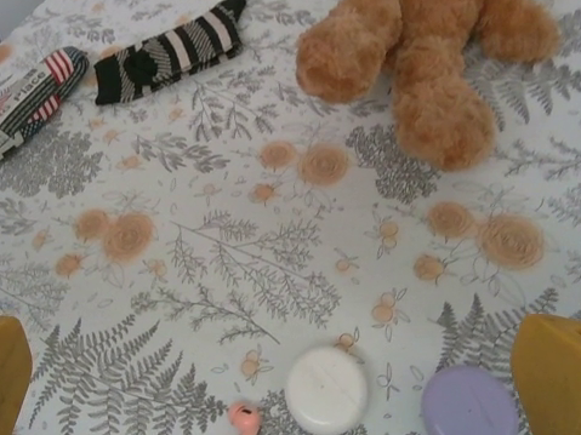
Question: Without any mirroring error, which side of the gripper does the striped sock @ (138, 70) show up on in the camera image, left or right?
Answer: left

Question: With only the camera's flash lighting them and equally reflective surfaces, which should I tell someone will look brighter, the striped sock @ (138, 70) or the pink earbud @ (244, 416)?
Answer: the pink earbud

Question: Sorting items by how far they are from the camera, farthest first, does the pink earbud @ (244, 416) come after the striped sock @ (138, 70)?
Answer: yes

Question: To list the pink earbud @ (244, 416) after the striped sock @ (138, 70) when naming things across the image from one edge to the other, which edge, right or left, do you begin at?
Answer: left

